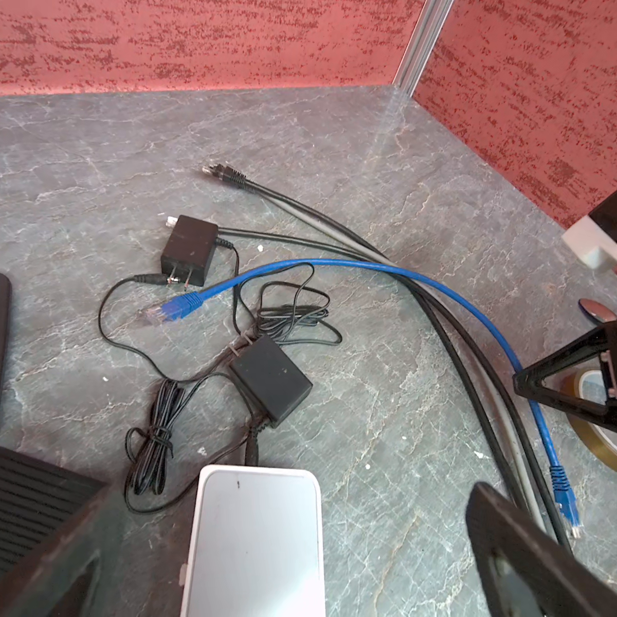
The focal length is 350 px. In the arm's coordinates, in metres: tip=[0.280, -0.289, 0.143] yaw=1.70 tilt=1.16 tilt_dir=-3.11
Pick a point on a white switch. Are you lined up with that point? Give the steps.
White switch: at (259, 539)
Going straight down, the gripper lands at: (241, 555)
Error right in the image ≈ 0.008 m
Error up in the image ≈ 0.007 m
Image right, in the arm's axes = (cos(yaw), sin(yaw)) = (cos(1.70), sin(1.70)) = (-0.129, 0.992)
Image up, in the arm's axes = (-sin(yaw), cos(yaw)) = (-0.992, -0.129)
Move = error right × image right + error up × image up = 0.008 × (-0.129, 0.992) + 0.007 × (-0.992, -0.129) = (-0.008, 0.007) m
New position = tip + move = (0.280, -0.289) + (-0.008, 0.007) = (0.272, -0.282) m
Distance to move = √((-0.008)² + 0.007²) = 0.011 m
Lined up (within 0.02 m)? 0.011 < 0.02, so yes
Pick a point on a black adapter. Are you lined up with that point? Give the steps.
Black adapter: at (189, 248)
Going straight down, the gripper lands at: (241, 555)
Error right in the image ≈ -0.061 m
Error up in the image ≈ 0.193 m
Image right, in the arm's axes = (cos(yaw), sin(yaw)) = (cos(1.70), sin(1.70)) = (-0.129, 0.992)
Image up, in the arm's axes = (-sin(yaw), cos(yaw)) = (-0.992, -0.129)
Move = error right × image right + error up × image up = -0.061 × (-0.129, 0.992) + 0.193 × (-0.992, -0.129) = (-0.184, -0.085) m
New position = tip + move = (0.280, -0.289) + (-0.184, -0.085) = (0.096, -0.374) m
Distance to move = √((-0.184)² + (-0.085)²) = 0.203 m
Lined up (within 0.02 m)? 0.203 ≥ 0.02, so no
